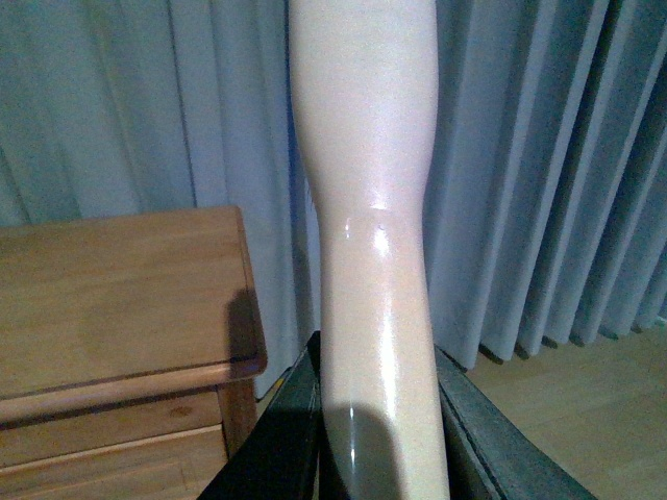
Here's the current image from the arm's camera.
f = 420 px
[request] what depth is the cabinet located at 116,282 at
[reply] Approximately 0.549 m.
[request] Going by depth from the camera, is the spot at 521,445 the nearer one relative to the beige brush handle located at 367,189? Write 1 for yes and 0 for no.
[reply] 1
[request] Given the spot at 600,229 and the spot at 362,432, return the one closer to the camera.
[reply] The spot at 362,432 is the nearer one.
